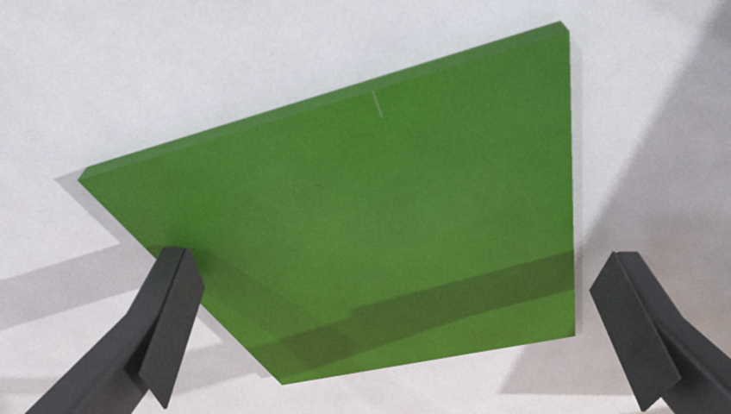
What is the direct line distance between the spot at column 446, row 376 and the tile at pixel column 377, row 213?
It's about 9.7 cm.
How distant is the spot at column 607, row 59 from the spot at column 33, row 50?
I get 10.9 cm.
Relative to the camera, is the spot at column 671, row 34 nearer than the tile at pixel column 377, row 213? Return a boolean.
true
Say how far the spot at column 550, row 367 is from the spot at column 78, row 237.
Straight line: 16.3 cm.
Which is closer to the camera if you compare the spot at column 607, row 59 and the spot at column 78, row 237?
Closer: the spot at column 607, row 59
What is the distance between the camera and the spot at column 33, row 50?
Approximately 8.4 cm.
